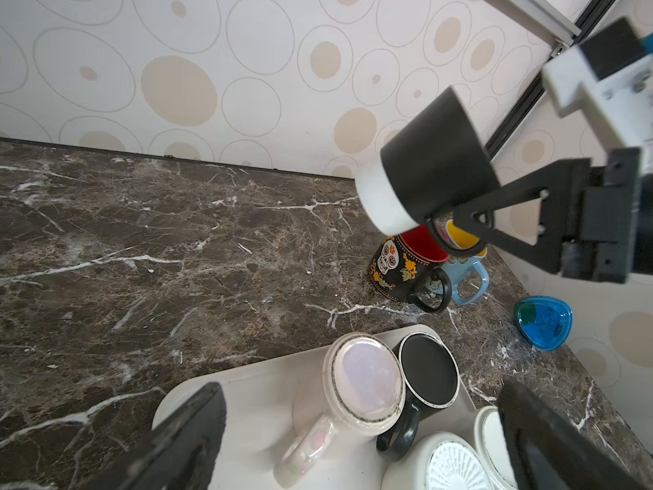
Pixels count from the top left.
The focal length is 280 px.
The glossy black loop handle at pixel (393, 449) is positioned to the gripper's right.
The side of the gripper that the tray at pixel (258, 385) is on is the left.
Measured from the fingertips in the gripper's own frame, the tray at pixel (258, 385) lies 0.12 metres to the left, 0.19 metres down and 0.16 metres forward.
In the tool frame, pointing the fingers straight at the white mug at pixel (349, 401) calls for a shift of 0.01 metres to the left and 0.13 metres down.
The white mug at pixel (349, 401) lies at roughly 0.23 metres from the camera.
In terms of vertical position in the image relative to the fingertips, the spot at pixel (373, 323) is further up.
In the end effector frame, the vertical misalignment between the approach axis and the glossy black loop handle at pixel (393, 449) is 0.20 metres down.
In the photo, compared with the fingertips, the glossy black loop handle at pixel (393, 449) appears lower.
